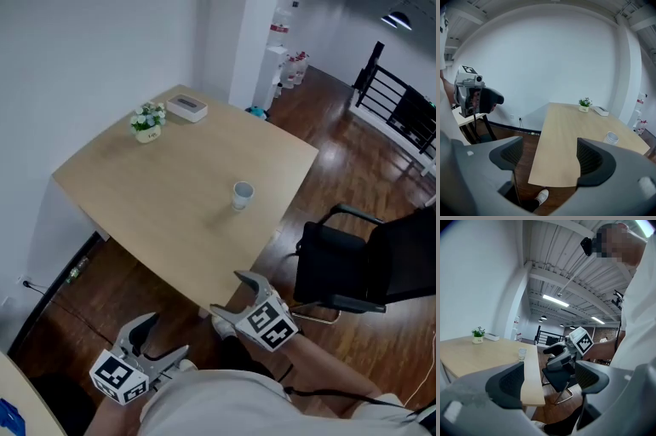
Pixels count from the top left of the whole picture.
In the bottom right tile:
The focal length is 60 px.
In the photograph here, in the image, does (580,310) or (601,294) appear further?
(580,310)

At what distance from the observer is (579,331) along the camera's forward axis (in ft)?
0.734

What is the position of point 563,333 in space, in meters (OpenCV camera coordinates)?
(1.286, 0.498, 5.078)

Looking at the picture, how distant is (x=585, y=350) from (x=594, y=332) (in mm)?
5167

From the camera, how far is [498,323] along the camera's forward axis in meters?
1.232

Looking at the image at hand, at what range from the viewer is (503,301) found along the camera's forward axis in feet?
4.015

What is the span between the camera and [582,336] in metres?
0.194

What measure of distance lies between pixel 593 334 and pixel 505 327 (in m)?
5.216

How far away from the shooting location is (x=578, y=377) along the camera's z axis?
0.299 ft

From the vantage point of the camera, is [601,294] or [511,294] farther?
[601,294]

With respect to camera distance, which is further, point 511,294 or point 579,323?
point 579,323

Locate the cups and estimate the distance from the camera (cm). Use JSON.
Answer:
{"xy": [522, 353], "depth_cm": 51.8}

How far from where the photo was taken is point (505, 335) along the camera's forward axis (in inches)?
52.29

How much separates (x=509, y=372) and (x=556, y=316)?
16.309ft

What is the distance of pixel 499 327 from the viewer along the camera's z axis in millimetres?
1240

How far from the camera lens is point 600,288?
168.8 centimetres

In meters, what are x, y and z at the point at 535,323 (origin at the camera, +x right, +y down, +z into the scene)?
(-0.931, -0.365, 4.704)

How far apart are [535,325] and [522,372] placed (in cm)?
470.3
